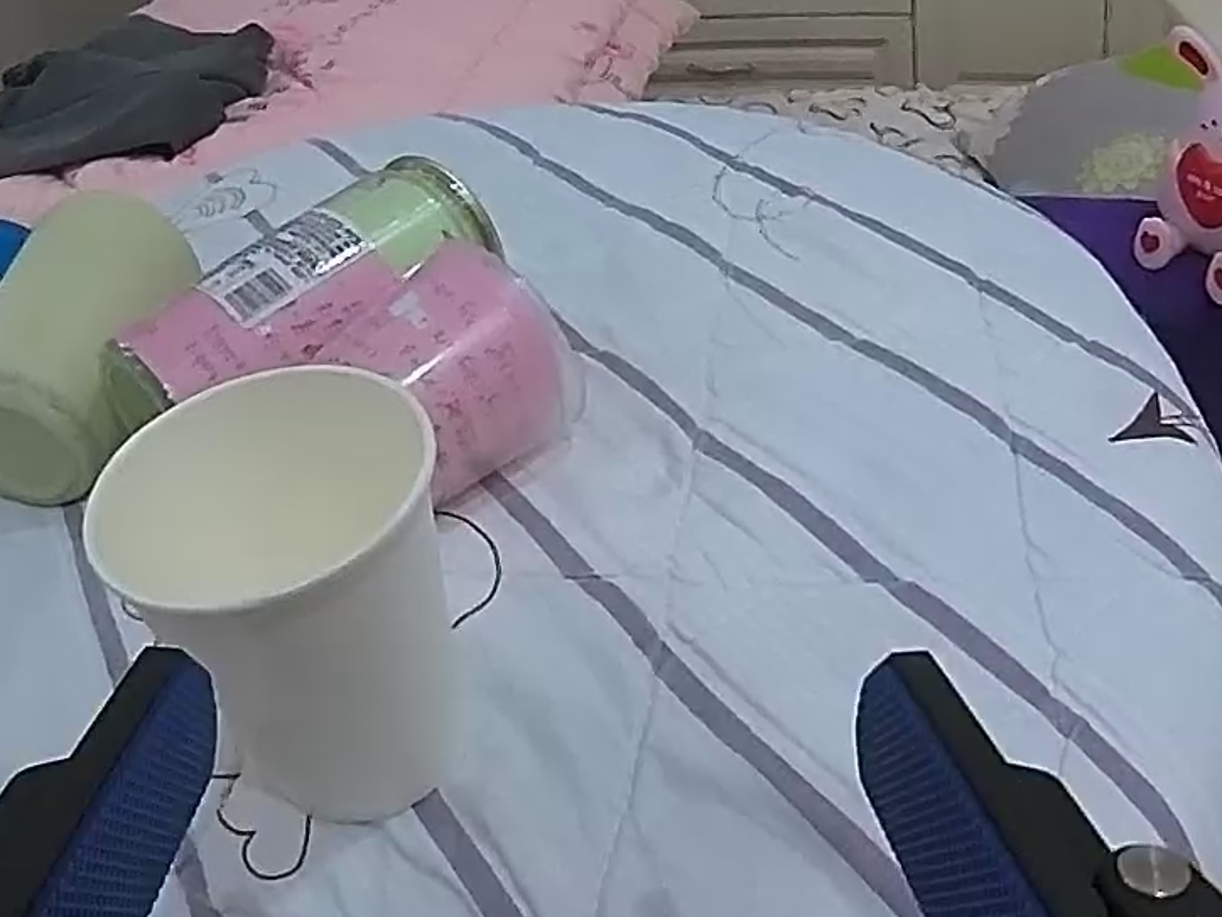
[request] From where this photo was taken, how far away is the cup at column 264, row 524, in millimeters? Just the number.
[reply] 222
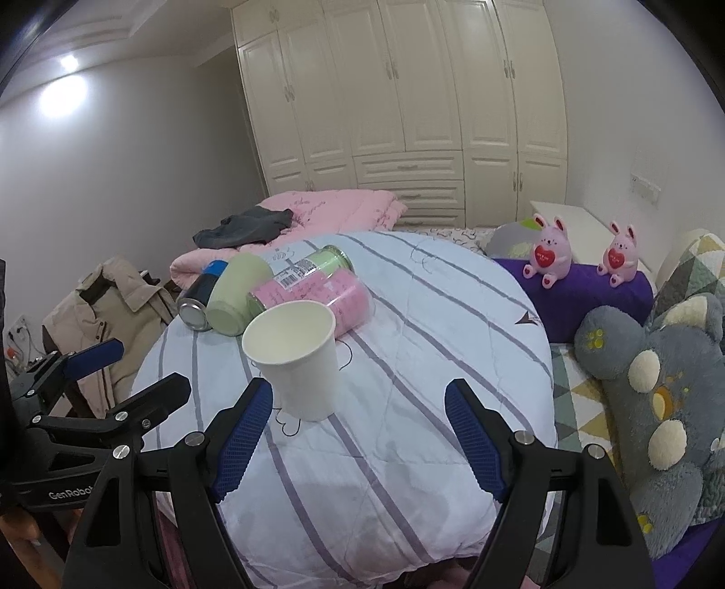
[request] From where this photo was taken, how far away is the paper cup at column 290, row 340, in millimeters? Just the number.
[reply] 224
